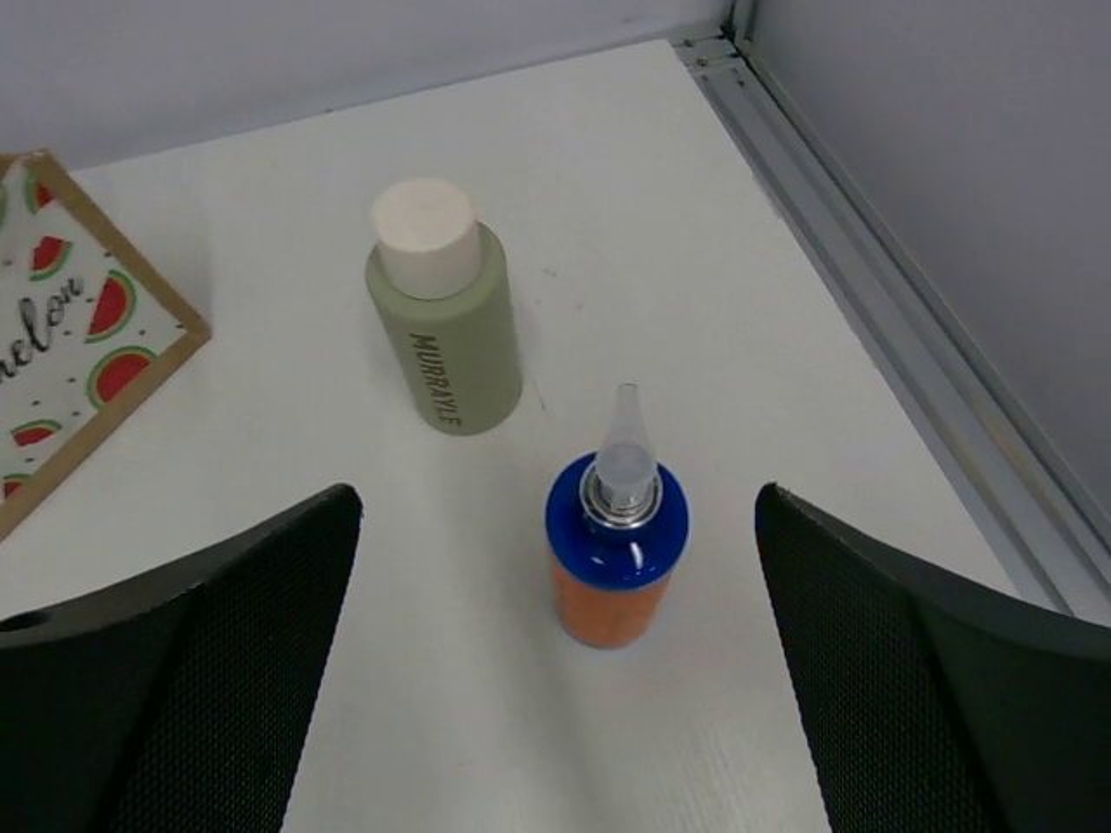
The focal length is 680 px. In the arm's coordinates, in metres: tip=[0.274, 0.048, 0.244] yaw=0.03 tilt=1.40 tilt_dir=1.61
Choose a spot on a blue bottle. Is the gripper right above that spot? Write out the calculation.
Blue bottle: at (615, 516)
Spot straight below the gripper: (590, 672)
Offset right in the picture: about 0.014 m
Offset up in the picture: about 0.026 m
Picture right, in the arm's axes = (cos(yaw), sin(yaw)) = (cos(0.03), sin(0.03)) = (1.000, 0.030)
Picture up, in the arm's axes = (-sin(yaw), cos(yaw)) = (-0.030, 1.000)
Move = offset right * picture right + offset up * picture up = 0.014 * (1.000, 0.030) + 0.026 * (-0.030, 1.000) = (0.013, 0.026) m
Target = tip + move = (0.274, 0.048) + (0.013, 0.026) = (0.287, 0.074) m
Distance to move = sqrt(0.013^2 + 0.026^2) = 0.029 m
Lined up (within 0.02 m)? 0.029 >= 0.02, so no
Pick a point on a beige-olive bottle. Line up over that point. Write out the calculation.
Beige-olive bottle: at (438, 276)
Spot straight below the gripper: (590, 672)
Offset right in the picture: about -0.061 m
Offset up in the picture: about 0.147 m
Picture right, in the arm's axes = (cos(yaw), sin(yaw)) = (cos(0.03), sin(0.03)) = (1.000, 0.030)
Picture up, in the arm's axes = (-sin(yaw), cos(yaw)) = (-0.030, 1.000)
Move = offset right * picture right + offset up * picture up = -0.061 * (1.000, 0.030) + 0.147 * (-0.030, 1.000) = (-0.065, 0.145) m
Target = tip + move = (0.274, 0.048) + (-0.065, 0.145) = (0.209, 0.193) m
Distance to move = sqrt((-0.065)^2 + 0.145^2) = 0.159 m
Already lined up (within 0.02 m)? 0.159 >= 0.02, so no
